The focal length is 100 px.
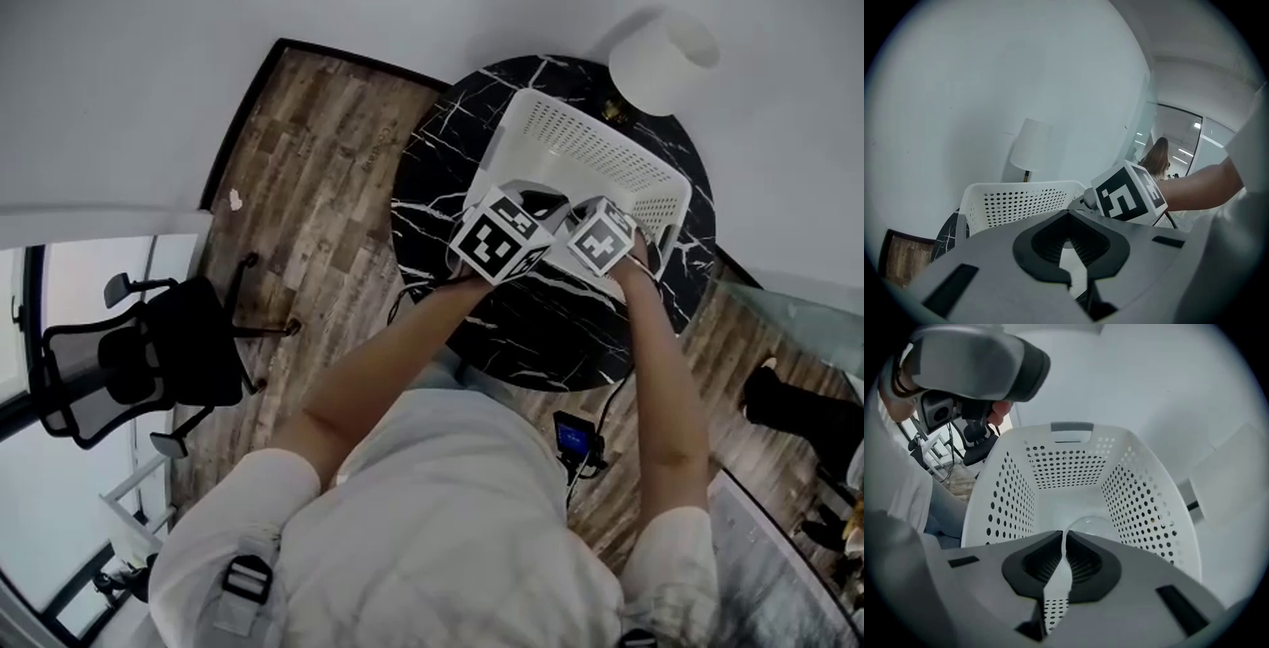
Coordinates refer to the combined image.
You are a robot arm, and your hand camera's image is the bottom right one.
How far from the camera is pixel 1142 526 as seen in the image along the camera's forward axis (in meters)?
0.147

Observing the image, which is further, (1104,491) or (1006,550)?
(1104,491)

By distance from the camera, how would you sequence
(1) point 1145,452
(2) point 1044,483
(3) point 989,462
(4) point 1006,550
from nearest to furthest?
1. (4) point 1006,550
2. (3) point 989,462
3. (1) point 1145,452
4. (2) point 1044,483

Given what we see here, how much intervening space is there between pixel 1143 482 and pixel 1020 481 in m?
0.249

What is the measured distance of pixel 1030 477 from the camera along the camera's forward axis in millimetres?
240

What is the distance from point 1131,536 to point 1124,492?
101 millimetres

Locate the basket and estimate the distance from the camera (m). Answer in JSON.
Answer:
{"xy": [1006, 495], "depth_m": 0.145}

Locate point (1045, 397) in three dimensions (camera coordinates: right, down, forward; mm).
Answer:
(-99, -394, 332)

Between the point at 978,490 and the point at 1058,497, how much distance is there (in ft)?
0.765

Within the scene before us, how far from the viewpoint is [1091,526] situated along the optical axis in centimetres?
26.6

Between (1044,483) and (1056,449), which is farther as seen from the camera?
(1044,483)

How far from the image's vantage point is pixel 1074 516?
27.9 centimetres

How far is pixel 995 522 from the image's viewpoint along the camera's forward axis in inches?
4.39

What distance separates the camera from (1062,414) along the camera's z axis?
1.332ft

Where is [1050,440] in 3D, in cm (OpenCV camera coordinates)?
(-3.4, -8.8, 17.7)

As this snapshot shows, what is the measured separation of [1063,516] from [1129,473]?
0.211m

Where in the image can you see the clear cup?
(1096, 525)

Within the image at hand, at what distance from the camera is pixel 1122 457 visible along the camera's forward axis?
0.664 feet

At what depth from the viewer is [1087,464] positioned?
24.2 cm
